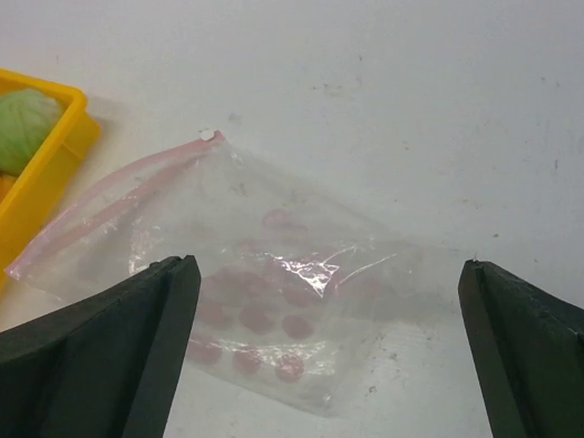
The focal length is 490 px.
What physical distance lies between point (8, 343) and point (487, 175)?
0.468 m

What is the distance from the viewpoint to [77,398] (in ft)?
0.279

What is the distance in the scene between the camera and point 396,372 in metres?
0.424

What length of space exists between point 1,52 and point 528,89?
712 mm

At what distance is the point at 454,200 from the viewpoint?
1.558ft

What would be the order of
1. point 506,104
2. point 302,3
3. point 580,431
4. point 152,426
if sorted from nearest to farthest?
point 580,431, point 152,426, point 506,104, point 302,3

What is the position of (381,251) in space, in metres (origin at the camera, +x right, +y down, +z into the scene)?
(0.089, 0.032, 0.471)

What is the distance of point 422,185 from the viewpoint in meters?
0.489

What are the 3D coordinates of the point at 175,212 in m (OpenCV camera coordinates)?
(-0.126, -0.008, 0.544)

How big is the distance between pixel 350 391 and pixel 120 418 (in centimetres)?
35.5

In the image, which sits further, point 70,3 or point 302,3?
point 70,3

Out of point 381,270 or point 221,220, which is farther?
point 221,220

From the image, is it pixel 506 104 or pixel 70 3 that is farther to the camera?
pixel 70 3

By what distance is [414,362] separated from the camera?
424 millimetres

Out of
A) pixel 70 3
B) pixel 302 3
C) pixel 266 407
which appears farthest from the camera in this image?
pixel 70 3

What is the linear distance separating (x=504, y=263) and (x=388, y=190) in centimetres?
13.5

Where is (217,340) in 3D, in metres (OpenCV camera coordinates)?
(-0.069, 0.116, 0.475)

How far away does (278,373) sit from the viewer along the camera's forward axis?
1.470ft

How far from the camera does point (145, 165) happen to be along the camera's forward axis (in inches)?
22.66

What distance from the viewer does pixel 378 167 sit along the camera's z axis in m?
0.509

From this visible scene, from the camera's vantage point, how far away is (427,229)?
470mm

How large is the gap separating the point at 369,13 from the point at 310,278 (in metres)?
0.349

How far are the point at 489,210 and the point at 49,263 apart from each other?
47.2 centimetres
